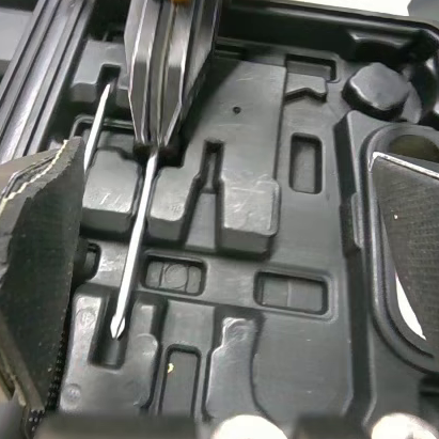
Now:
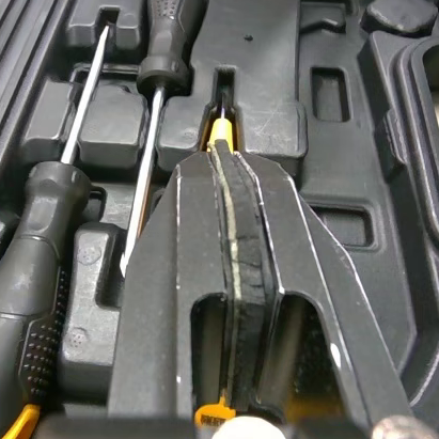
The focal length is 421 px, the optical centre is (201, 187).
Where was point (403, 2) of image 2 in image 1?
[380, 79]
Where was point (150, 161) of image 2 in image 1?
[141, 229]
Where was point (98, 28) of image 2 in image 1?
[100, 85]
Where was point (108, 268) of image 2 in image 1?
[100, 330]
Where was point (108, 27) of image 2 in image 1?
[109, 85]
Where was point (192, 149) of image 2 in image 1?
[179, 220]
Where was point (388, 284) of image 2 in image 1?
[334, 353]
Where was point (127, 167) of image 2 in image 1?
[121, 231]
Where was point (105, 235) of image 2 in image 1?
[99, 299]
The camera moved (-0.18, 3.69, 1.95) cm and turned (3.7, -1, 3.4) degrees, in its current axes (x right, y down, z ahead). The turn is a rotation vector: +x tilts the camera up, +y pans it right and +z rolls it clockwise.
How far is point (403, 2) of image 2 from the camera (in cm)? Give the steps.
In image 1: (380, 79)
Lens distortion: small
With the camera's turn undone = (380, 79) rotated by (-3.7, 1, -3.4) degrees = (380, 96)
Parallax in y = 96 − 2 = 94 px
Pixels from centre = 96 − 187 = -91 px
Depth = (focal length × move down − pixels from centre × move ahead) ÷ parallax = (421 × 3.69 − (-91) × 1.95) ÷ 94 = (1553.49 − (-177.45)) ÷ 94 = 1730.94 ÷ 94 = 18.4 cm
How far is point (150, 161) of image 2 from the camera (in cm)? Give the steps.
In image 1: (141, 229)
Lens distortion: small
With the camera's turn undone = (141, 229) rotated by (-3.7, 1, -3.4) degrees = (151, 260)
Parallax in y = 260 − 161 = 99 px
Pixels from centre = 260 − 187 = 73 px
Depth = (focal length × move down − pixels from centre × move ahead) ÷ parallax = (421 × 3.69 − 73 × 1.95) ÷ 99 = (1553.49 − 142.35) ÷ 99 = 1411.14 ÷ 99 = 14.3 cm
